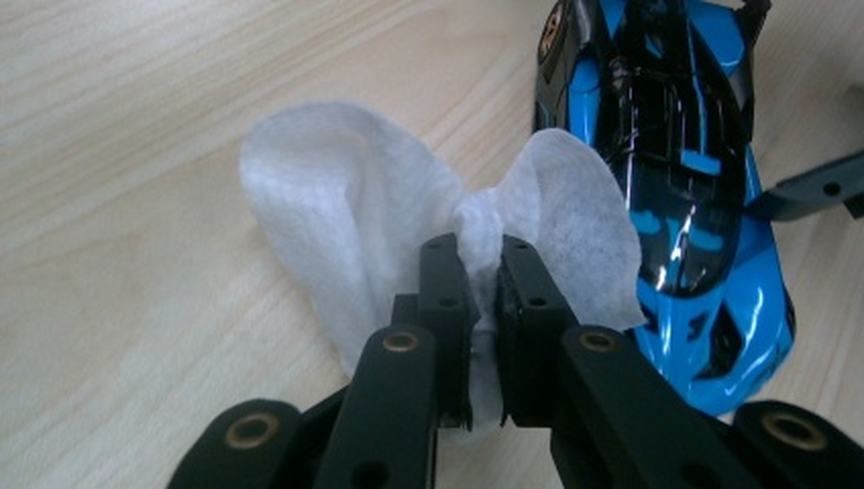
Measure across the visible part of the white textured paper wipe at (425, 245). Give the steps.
Actual size: about 6.5 cm
Opposite edges: (316, 309), (589, 150)
Size in pixels = sqrt((589 - 316)^2 + (309 - 150)^2) = 316 px
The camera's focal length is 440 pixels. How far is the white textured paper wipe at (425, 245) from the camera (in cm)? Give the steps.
Distance = focal length * actual size / size in pixels = 440 * 6.5 / 316 = 9.1 cm
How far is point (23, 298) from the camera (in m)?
0.10
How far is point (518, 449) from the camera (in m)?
0.11
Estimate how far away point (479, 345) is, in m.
0.09
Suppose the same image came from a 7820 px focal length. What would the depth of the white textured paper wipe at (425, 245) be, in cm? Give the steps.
Distance = focal length * actual size / size in pixels = 7820 * 6.5 / 316 = 160.9 cm
